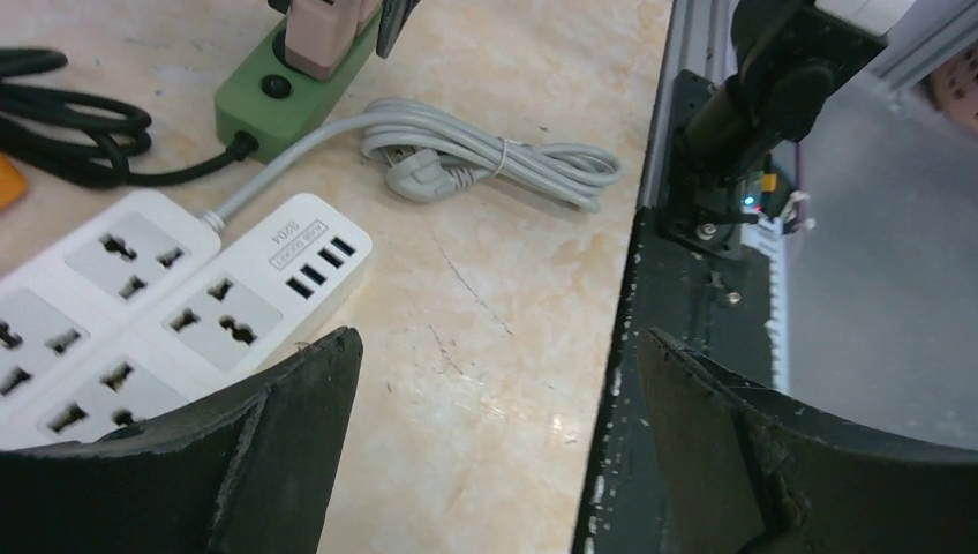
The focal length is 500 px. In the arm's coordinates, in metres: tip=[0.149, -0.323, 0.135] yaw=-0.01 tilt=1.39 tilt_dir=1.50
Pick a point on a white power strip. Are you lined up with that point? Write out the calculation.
White power strip: pixel (225, 326)
Where the gripper would land, going straight down: (425, 429)
Gap right in the image ≈ -0.095 m
Gap up in the image ≈ 0.030 m
Image right, in the arm's axes = (cos(yaw), sin(yaw)) = (cos(-0.01), sin(-0.01)) = (1.000, -0.010)
Image up, in the arm's axes = (-sin(yaw), cos(yaw)) = (0.010, 1.000)
Move = gap right × image right + gap up × image up = -0.095 × (1.000, -0.010) + 0.030 × (0.010, 1.000) = (-0.095, 0.031) m
Goal = tip + move = (0.149, -0.323) + (-0.095, 0.031) = (0.054, -0.292) m
Distance to move = √((-0.095)² + 0.031²) = 0.100 m
Lined up (within 0.02 m)? 0.100 ≥ 0.02, so no
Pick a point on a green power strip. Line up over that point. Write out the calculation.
Green power strip: pixel (273, 103)
Where the gripper would land, going straight down: (425, 429)
Gap right in the image ≈ -0.103 m
Gap up in the image ≈ 0.161 m
Image right, in the arm's axes = (cos(yaw), sin(yaw)) = (cos(-0.01), sin(-0.01)) = (1.000, -0.010)
Image up, in the arm's axes = (-sin(yaw), cos(yaw)) = (0.010, 1.000)
Move = gap right × image right + gap up × image up = -0.103 × (1.000, -0.010) + 0.161 × (0.010, 1.000) = (-0.101, 0.162) m
Goal = tip + move = (0.149, -0.323) + (-0.101, 0.162) = (0.048, -0.161) m
Distance to move = √((-0.101)² + 0.162²) = 0.191 m
Lined up to begin with (within 0.02 m)? 0.191 ≥ 0.02, so no
